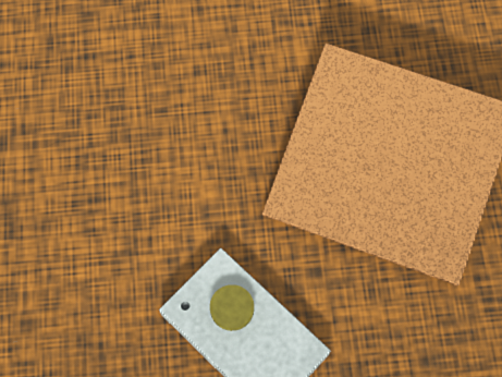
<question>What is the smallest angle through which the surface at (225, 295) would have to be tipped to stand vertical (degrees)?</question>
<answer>90 deg</answer>
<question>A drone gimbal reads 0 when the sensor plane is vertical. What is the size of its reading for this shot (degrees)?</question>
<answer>70 deg</answer>
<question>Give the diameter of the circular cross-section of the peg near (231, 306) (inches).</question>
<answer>1 in</answer>
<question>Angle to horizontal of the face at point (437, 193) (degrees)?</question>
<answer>12 deg</answer>
